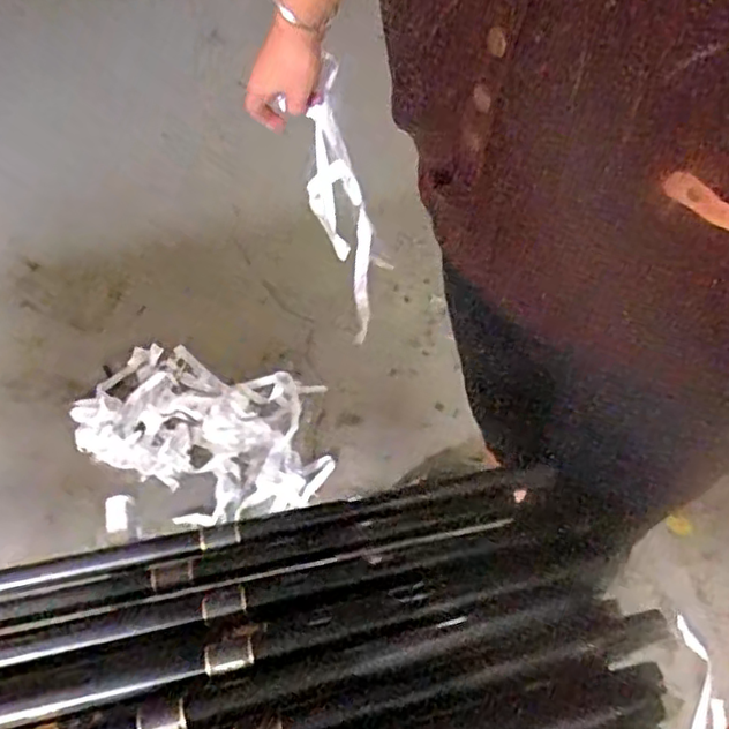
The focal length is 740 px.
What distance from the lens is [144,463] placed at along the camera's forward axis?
129.9cm

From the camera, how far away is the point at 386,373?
1422 mm

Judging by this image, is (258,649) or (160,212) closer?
(258,649)

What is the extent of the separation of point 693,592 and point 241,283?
1.028 m

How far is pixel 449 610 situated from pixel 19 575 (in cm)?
36.6

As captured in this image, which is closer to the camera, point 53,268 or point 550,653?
point 550,653

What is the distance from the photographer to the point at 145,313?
5.072ft

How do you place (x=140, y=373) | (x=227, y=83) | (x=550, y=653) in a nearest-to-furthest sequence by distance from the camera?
(x=550, y=653)
(x=140, y=373)
(x=227, y=83)

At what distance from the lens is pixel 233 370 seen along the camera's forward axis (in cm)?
144.8

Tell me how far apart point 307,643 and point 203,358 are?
3.204 ft

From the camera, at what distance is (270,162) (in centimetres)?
174.3

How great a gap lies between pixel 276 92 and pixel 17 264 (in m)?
1.109

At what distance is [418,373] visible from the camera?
1420 mm

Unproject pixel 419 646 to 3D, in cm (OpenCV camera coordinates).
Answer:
(4.0, 20.4, 53.7)

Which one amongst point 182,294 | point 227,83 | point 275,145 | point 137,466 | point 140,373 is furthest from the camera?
point 227,83

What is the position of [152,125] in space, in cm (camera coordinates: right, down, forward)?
(-57.1, -64.6, 200.1)

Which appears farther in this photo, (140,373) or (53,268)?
(53,268)

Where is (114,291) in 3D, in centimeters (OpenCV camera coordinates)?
(-53.0, -15.6, 157.5)

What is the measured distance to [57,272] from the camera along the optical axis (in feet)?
5.200

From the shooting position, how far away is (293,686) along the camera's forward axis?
525 mm

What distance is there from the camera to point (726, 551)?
1.245 m

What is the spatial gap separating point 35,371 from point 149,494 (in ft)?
1.237

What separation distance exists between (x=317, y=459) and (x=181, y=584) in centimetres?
72.0
